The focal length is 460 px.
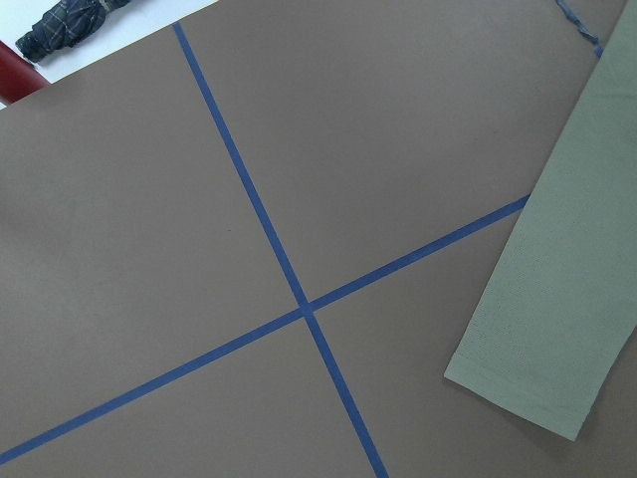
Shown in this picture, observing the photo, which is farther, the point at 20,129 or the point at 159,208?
the point at 20,129

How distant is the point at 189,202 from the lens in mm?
505

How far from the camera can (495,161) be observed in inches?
18.67

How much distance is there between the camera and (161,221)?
503mm

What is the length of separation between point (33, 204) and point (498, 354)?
52.3 centimetres

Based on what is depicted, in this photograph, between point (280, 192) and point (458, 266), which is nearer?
point (458, 266)

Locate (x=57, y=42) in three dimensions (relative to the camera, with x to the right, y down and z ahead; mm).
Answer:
(-409, -312, 720)

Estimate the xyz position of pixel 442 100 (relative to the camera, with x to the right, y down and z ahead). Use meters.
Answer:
(0.133, -0.153, 0.499)

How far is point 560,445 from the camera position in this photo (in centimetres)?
40.0

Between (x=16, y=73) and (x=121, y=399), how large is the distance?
17.99 inches

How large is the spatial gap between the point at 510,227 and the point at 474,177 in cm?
6.2

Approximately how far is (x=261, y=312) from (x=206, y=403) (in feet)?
0.332

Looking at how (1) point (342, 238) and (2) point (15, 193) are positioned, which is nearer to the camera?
(1) point (342, 238)

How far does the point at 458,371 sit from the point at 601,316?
141 mm

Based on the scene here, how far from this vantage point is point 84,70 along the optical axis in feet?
1.861

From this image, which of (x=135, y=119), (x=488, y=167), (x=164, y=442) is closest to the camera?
(x=164, y=442)

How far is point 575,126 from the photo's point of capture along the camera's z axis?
474 millimetres

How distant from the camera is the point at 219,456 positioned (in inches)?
17.07

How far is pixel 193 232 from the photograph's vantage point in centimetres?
49.5

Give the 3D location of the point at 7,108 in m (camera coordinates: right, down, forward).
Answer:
(-0.386, -0.165, 0.570)

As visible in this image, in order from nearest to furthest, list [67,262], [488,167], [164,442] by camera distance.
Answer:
[164,442] → [488,167] → [67,262]

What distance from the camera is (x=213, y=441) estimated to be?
1.436 ft
